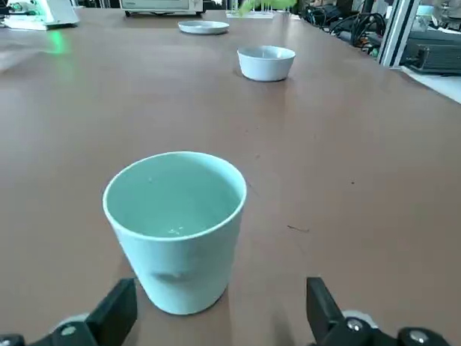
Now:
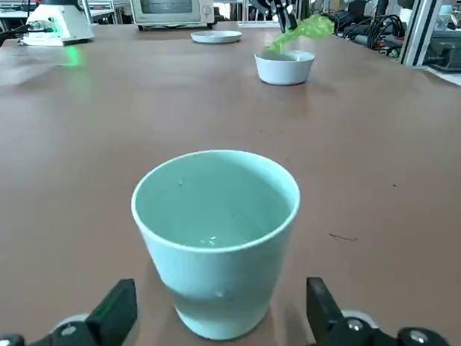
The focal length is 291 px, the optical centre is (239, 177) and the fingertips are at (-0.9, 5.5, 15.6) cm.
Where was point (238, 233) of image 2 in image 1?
[198, 223]
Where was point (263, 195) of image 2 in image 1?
[220, 190]
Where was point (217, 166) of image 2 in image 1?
[180, 166]
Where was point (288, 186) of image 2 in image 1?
[238, 183]
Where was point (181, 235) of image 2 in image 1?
[148, 226]
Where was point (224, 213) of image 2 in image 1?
[189, 205]
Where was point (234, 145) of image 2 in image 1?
[208, 143]
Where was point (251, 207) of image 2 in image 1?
[212, 201]
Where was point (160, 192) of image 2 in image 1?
[130, 189]
